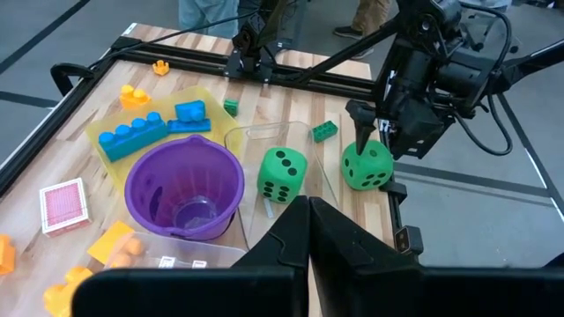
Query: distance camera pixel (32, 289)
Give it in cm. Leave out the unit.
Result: 42.4
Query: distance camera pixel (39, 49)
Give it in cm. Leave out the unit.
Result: 207.2
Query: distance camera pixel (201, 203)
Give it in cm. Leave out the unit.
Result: 52.6
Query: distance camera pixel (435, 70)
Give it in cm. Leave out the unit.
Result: 45.3
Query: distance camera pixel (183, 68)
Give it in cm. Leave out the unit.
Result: 78.1
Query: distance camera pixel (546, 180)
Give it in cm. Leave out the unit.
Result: 189.0
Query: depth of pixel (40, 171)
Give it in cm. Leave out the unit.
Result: 54.3
